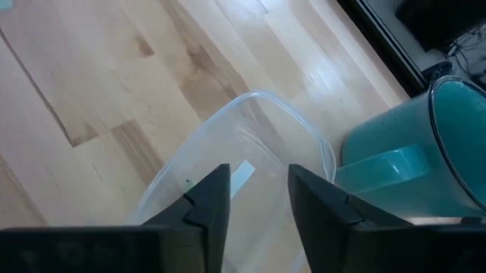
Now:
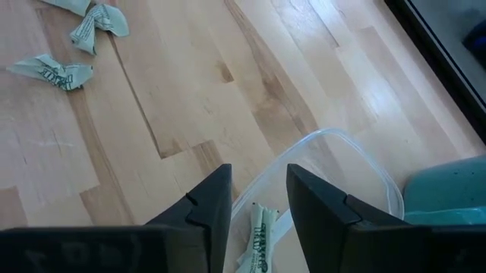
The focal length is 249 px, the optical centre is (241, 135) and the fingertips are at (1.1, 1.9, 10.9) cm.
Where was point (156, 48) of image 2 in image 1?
[54, 24]
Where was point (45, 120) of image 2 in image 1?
out of view
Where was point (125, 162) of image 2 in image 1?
[26, 156]
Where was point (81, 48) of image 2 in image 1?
out of view
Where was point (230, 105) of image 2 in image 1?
[152, 80]
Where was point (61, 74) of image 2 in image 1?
out of view
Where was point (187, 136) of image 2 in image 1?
[103, 119]
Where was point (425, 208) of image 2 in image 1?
[356, 160]
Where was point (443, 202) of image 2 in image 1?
[372, 151]
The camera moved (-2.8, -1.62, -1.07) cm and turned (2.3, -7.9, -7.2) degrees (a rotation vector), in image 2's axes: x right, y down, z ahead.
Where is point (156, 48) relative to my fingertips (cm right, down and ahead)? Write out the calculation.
In image 1: (54, 24)
Lens distortion: small
With the camera's turn undone = (54, 24) rotated by (-2.3, 7.9, 7.2) degrees = (118, 26)
Shift in x = 118 - 156 = -38 px
Pixels from centre = 118 - 241 = -123 px
Depth = (focal length * move right - pixels from centre * move ahead) / shift = (249 * (-2.8) - (-123) * (-1.07)) / (-38) = (-697.2 - 131.61) / (-38) = -828.81 / (-38) = 21.8 cm
Right of the camera = (x - centre x) * depth / focal length = (156 - 241) * 21.8 / 249 = -7.4 cm
Down from the camera = (y - centre y) * depth / focal length = (48 - 135) * 21.8 / 249 = -7.6 cm
Offset = (right, down, depth) - fingertips = (-7.4, -7.6, 21.8) - (1.1, 1.9, 10.9) = (-8.5, -9.5, 10.9) cm
Is that point where the fingertips would close? no
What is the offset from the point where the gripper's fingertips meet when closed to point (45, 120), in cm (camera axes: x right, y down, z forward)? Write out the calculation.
In image 1: out of view, so can't triangulate
Depth by eye: about 17.4 cm
Right of the camera: about -13.9 cm
Down from the camera: about -1.1 cm
Offset = (right, down, depth) - fingertips = (-13.9, -1.1, 17.4) - (1.1, 1.9, 10.9) = (-15.0, -3.0, 6.5) cm
Is that point where the fingertips would close? no
